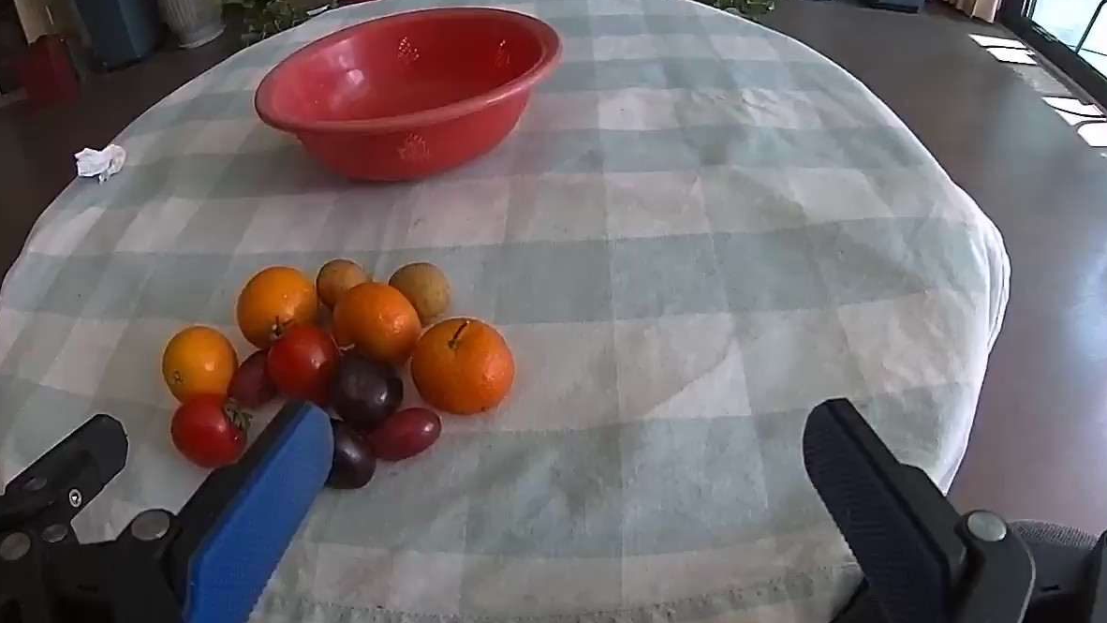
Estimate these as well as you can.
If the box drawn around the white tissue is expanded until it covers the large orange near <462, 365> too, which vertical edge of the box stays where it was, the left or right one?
left
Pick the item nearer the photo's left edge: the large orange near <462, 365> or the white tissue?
the white tissue
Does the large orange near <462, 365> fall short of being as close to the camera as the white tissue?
no
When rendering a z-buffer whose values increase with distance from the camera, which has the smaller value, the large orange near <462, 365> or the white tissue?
the large orange
